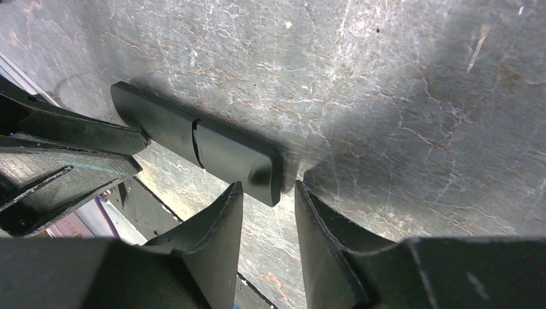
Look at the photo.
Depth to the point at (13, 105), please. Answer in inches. Roughly 7.2 in.
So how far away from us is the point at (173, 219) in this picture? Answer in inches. 11.4 in, roughly.
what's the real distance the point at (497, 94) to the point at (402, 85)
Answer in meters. Roughly 0.027 m in a straight line.
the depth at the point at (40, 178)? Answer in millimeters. Around 165 mm.
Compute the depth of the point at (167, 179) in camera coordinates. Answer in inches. I'd say 10.1 in.
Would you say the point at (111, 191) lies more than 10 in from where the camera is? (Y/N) Y
